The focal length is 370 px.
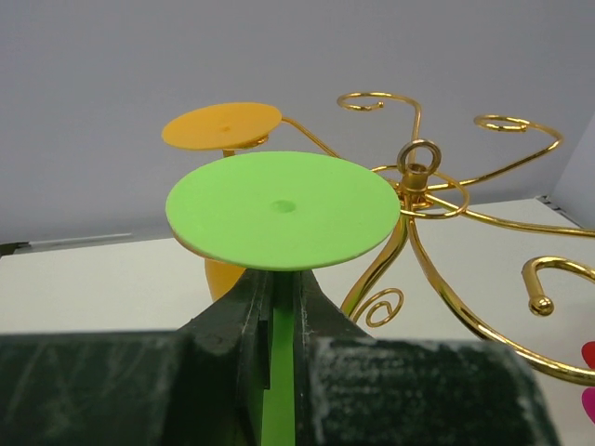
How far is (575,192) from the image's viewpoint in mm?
853

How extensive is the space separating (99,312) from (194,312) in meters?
0.135

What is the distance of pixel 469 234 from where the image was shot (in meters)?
0.717

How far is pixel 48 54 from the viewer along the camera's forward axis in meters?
0.489

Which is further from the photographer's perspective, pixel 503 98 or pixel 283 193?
pixel 503 98

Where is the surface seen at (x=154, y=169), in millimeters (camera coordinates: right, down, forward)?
(-254, -99, 628)

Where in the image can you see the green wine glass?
(284, 208)

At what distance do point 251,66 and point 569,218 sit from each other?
0.781 metres

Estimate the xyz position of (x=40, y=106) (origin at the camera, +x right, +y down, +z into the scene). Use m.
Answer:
(-0.381, -0.175, 0.524)

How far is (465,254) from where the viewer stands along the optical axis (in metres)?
0.664

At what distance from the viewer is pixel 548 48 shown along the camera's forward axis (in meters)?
0.671

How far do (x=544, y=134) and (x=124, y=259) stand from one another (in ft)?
2.942

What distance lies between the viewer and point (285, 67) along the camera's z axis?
57.9 centimetres

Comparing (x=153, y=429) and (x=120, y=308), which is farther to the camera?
(x=120, y=308)

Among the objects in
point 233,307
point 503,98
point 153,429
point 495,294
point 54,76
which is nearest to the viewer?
point 153,429

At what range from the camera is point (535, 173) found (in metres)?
0.864

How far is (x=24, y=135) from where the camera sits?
0.541 m

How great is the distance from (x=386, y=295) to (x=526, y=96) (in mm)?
513
